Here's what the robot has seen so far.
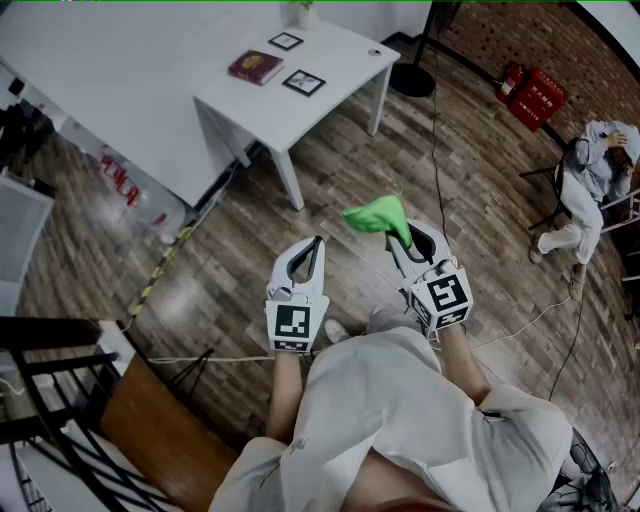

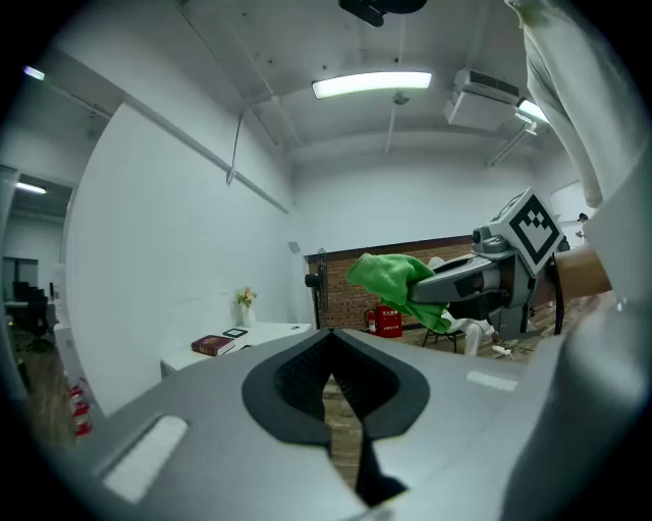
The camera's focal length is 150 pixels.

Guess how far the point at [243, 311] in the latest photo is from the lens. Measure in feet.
4.0
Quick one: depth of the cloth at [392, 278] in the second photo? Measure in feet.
0.5
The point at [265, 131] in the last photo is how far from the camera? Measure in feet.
5.3
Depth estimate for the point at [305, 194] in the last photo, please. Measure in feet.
8.1
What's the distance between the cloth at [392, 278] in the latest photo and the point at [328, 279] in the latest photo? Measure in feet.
7.8
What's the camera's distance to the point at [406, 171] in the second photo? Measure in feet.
7.1
